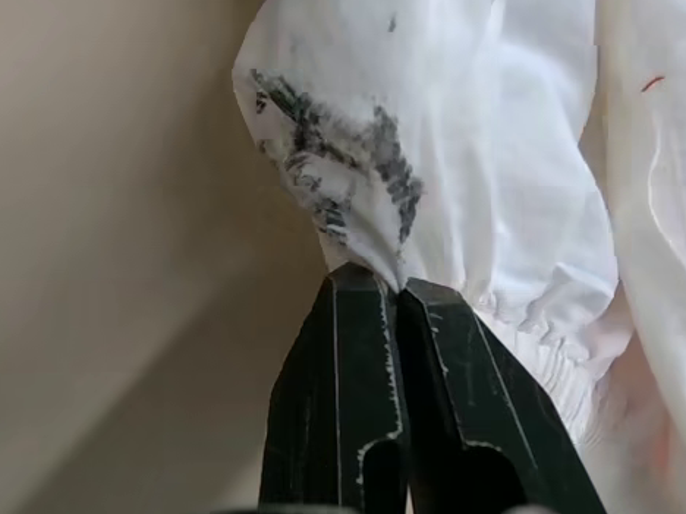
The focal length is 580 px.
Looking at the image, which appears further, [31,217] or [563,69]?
[563,69]

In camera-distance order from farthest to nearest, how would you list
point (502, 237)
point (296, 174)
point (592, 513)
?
point (502, 237), point (296, 174), point (592, 513)

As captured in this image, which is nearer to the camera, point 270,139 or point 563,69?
point 270,139

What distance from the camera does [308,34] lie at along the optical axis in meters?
0.08

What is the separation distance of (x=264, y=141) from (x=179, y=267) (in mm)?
28

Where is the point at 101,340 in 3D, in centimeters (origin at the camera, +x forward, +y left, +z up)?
(8.9, 3.7, -1.3)

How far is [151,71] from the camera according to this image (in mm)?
89

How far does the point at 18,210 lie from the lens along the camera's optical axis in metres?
0.08

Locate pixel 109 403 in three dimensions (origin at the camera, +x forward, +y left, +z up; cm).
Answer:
(9.1, 3.7, -2.3)

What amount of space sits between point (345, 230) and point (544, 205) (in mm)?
63

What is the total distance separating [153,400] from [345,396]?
0.150 ft

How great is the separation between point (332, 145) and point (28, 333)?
51 mm

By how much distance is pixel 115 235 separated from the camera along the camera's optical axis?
0.290 ft

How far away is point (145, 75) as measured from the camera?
3.48 inches

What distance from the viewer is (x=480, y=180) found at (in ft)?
0.36

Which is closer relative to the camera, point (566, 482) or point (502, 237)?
point (566, 482)

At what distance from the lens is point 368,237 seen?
8.2cm

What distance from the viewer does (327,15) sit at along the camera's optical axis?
0.251 ft

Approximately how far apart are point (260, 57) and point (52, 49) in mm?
30

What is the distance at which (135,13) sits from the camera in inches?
3.41

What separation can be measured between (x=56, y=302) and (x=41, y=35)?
3.8cm

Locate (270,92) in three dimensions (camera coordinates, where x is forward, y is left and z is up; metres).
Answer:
(0.078, 0.010, 0.022)

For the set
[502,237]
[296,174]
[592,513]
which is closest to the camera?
[592,513]
